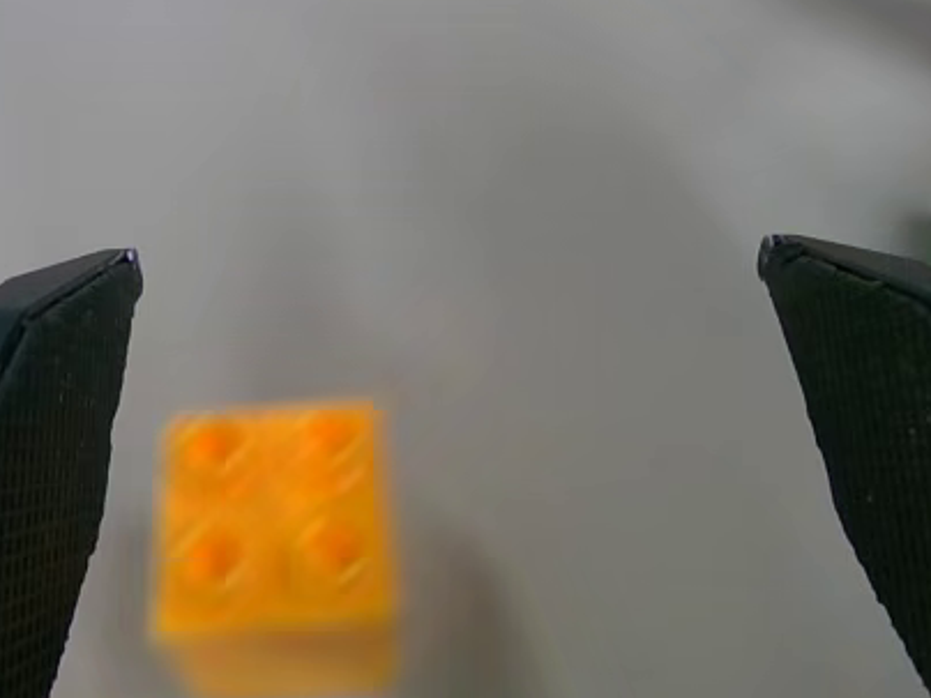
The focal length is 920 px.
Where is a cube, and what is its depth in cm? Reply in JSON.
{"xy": [273, 604], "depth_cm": 11.9}
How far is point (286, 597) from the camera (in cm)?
11.9
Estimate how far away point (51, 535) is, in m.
0.073
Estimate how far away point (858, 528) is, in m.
0.082
